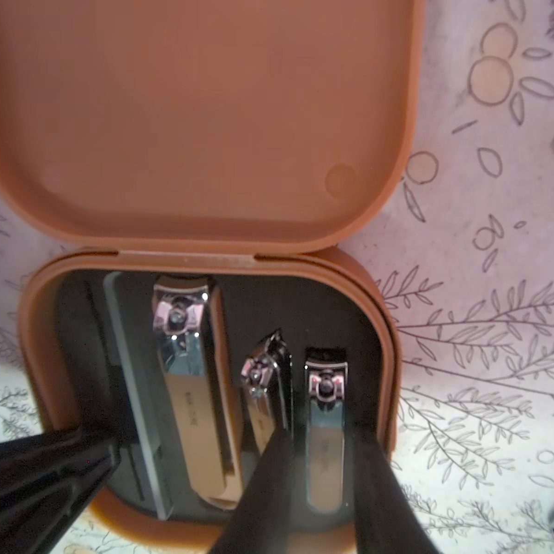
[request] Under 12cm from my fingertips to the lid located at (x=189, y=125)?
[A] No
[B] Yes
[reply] [B]
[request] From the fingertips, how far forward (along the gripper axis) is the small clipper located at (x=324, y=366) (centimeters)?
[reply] 0.9cm
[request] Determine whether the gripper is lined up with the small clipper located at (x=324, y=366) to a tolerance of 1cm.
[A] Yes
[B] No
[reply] [B]
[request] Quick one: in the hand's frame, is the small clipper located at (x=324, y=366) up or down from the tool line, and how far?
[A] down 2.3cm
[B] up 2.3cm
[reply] [B]
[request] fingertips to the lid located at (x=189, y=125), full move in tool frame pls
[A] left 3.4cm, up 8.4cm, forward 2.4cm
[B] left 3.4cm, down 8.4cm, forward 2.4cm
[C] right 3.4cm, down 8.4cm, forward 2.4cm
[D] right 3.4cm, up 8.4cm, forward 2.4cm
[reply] [A]
